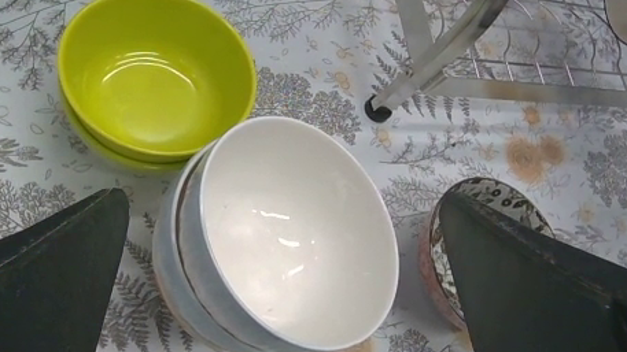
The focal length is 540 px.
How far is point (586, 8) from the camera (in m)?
0.636
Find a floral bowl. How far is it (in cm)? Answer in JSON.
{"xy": [493, 192], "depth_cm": 40.4}
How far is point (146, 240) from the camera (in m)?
0.344
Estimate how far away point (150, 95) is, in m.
0.346
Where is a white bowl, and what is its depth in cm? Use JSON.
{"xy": [288, 243], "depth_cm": 30.7}
